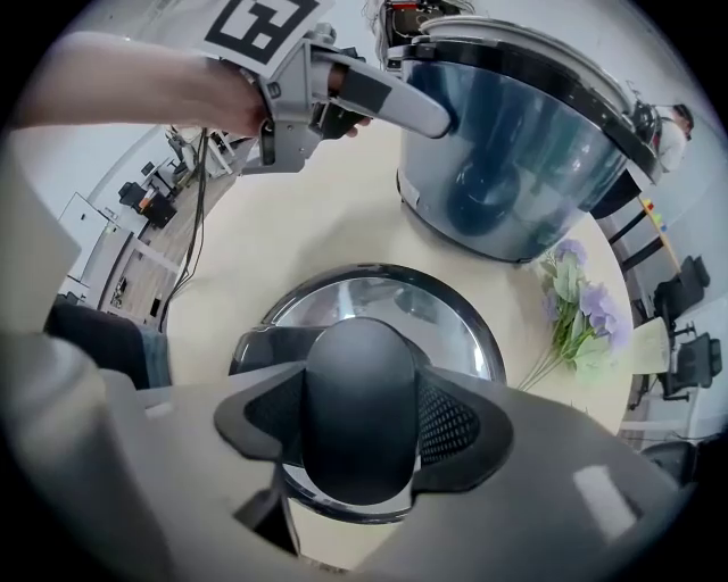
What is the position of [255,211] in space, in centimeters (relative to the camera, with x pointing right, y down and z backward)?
(-21.8, -14.9, -30.1)

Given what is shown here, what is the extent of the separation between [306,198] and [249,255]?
14.7 cm

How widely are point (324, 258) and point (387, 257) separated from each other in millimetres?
86

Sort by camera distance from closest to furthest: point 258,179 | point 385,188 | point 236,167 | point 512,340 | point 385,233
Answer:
1. point 512,340
2. point 385,233
3. point 385,188
4. point 258,179
5. point 236,167

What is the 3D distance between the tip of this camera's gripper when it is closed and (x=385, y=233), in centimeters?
19.0

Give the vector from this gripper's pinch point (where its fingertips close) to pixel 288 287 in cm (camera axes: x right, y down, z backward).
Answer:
(-9.4, -5.1, -11.6)

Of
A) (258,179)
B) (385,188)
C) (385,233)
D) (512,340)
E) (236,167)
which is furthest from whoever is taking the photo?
(236,167)

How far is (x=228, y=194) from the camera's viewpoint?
1.150 feet

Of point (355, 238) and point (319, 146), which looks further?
point (319, 146)

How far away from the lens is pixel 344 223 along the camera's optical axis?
0.258 m

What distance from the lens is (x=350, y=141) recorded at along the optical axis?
0.385 meters

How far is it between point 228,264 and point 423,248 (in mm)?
321

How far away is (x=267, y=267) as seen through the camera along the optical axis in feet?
0.789

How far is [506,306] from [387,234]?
18.7 cm

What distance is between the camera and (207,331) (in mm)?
216

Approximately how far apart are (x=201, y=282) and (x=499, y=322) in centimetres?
47.5

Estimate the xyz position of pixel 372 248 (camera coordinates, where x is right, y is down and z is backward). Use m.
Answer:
(0.014, -0.051, -0.233)

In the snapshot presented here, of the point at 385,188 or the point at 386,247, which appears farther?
the point at 385,188

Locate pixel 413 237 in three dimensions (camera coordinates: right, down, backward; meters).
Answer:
(0.072, -0.069, -0.233)

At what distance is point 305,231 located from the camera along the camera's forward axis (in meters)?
0.261

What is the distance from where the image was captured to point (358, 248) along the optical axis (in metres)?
0.236

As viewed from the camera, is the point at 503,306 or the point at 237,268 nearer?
the point at 503,306

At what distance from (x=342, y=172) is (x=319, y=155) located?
124mm

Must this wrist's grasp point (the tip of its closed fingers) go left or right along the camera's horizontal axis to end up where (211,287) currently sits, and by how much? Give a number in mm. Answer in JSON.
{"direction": "left", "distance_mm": 259}

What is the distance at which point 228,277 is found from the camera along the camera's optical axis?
9.64 inches

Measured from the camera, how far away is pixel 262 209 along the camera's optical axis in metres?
0.301
